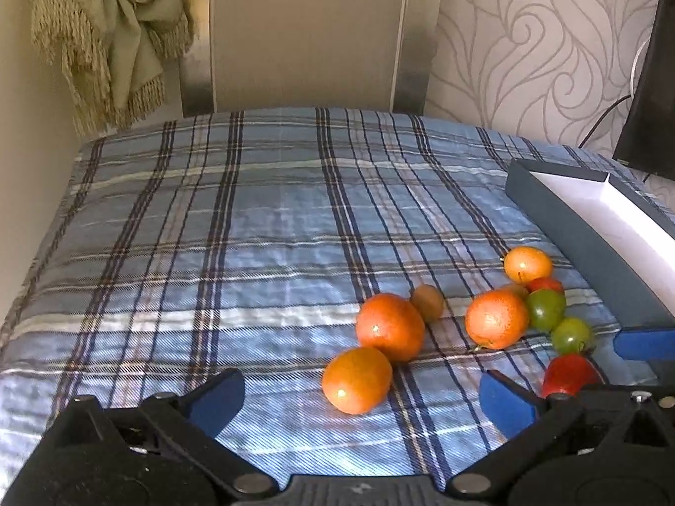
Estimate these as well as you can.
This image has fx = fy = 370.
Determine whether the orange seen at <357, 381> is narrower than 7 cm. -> yes
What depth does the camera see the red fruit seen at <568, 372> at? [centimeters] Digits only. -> 17.1
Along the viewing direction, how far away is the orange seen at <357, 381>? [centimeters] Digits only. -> 16.7
